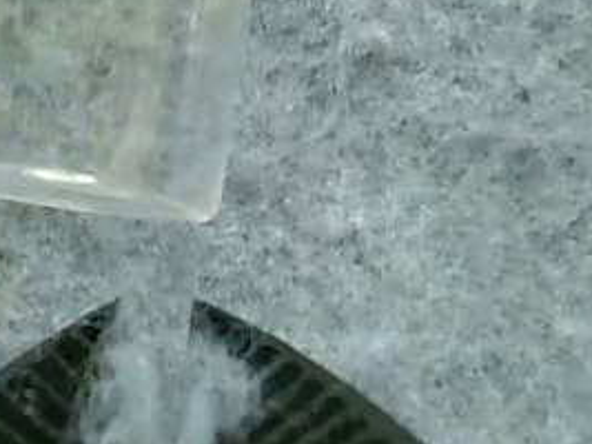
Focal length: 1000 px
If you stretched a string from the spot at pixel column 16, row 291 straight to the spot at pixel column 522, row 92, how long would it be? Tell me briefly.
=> Roughly 73mm.
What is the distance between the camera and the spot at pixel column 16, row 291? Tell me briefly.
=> Estimated at 131mm.
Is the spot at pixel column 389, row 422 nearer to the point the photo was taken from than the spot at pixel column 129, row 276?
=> yes
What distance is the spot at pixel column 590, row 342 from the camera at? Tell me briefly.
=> Maybe 138mm.
